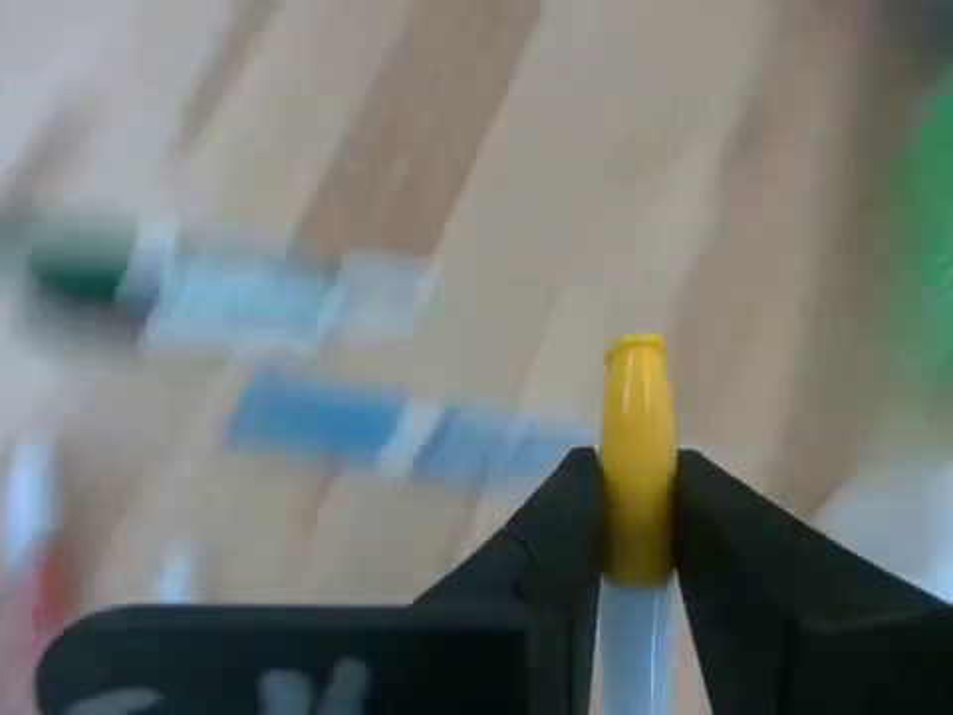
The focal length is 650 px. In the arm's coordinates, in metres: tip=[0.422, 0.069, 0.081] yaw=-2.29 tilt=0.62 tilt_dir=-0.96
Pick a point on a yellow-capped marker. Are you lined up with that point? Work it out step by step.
Yellow-capped marker: pixel (636, 439)
Going straight down, the gripper lands at: (635, 470)
Error right in the picture ≈ -0.004 m
Error up in the picture ≈ 0.003 m
Picture right, in the arm's axes = (cos(yaw), sin(yaw)) = (cos(-2.29), sin(-2.29)) = (-0.659, -0.752)
Picture up, in the arm's axes = (-sin(yaw), cos(yaw)) = (0.752, -0.659)
Move = error right · picture right + error up · picture up = -0.004 · (-0.659, -0.752) + 0.003 · (0.752, -0.659) = (0.005, 0.001) m
Goal = tip + move = (0.422, 0.069) + (0.005, 0.001) = (0.427, 0.070) m
Length of the move = √(0.005² + 0.001²) = 0.005 m
Lined up (within 0.02 m)? 0.005 < 0.02, so yes
